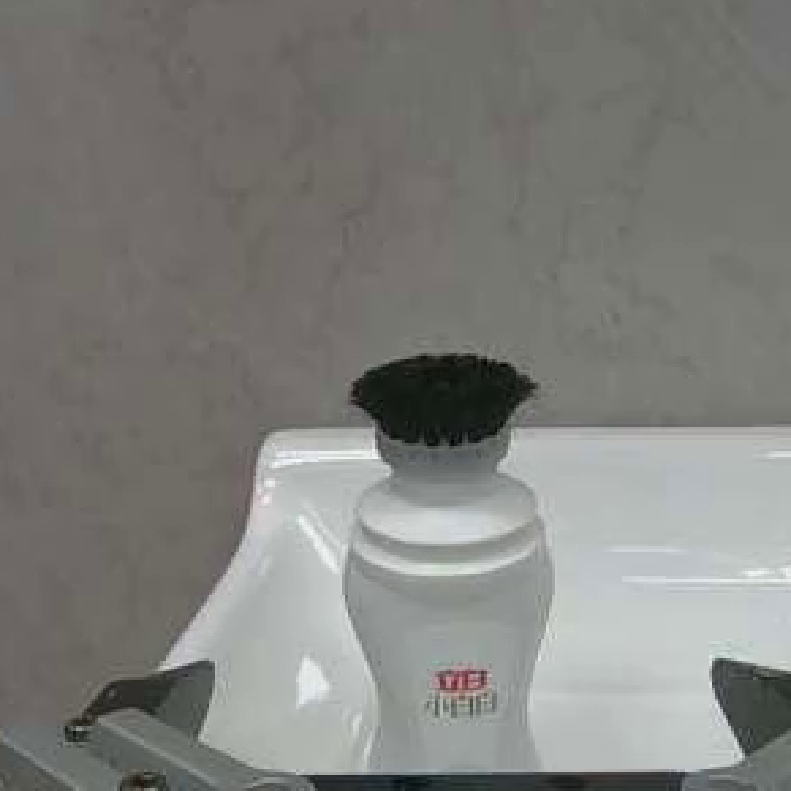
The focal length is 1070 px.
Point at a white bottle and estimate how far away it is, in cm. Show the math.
Location: (449, 599)
Endpoints: (346, 562), (550, 562)
Apparent span = 550 - 346 = 204 px
True span: about 4.0 cm
Depth = focal length * true span / apparent span = 1070 * 4.0 / 204 = 21.0 cm
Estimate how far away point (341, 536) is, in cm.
40.7
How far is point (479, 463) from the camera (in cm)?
20.0
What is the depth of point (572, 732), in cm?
35.3
